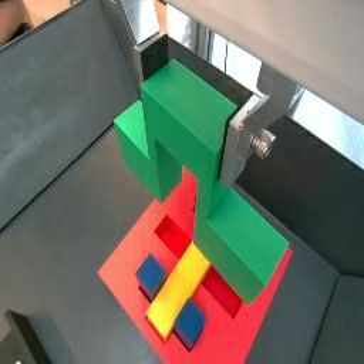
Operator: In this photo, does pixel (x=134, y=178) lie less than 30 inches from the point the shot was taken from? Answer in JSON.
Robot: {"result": true}
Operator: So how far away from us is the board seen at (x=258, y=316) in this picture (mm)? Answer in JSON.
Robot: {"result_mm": 328}
